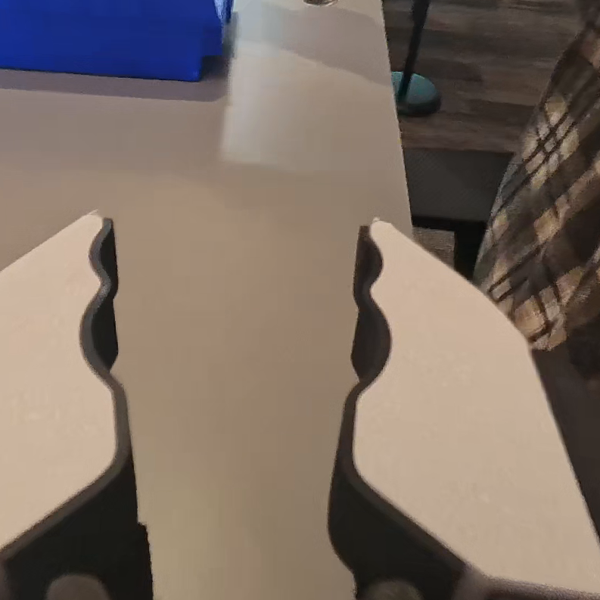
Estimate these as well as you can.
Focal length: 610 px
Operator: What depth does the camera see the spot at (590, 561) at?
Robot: approximately 0.07 m
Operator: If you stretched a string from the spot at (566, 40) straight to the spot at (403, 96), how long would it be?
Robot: approximately 0.91 m
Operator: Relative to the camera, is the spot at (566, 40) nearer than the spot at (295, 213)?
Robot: no
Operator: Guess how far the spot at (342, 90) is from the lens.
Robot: approximately 0.49 m
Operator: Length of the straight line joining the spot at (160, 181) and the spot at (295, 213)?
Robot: approximately 0.09 m
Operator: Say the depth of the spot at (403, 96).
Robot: approximately 1.89 m
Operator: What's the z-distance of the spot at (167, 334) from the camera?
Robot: approximately 0.31 m
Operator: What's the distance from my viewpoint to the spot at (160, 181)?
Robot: approximately 0.39 m
